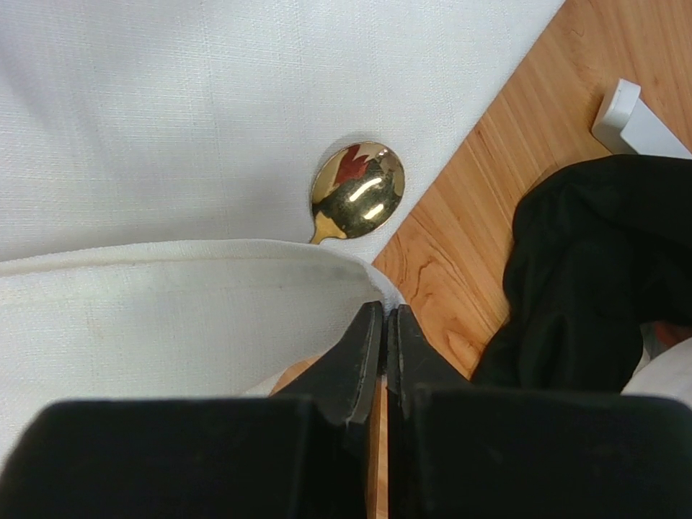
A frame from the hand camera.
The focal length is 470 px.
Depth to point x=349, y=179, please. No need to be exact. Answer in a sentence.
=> Point x=349, y=179 sits about 8 inches away.
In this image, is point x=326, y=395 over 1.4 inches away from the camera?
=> yes
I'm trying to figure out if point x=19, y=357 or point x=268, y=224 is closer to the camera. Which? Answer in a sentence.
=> Point x=19, y=357 is closer.
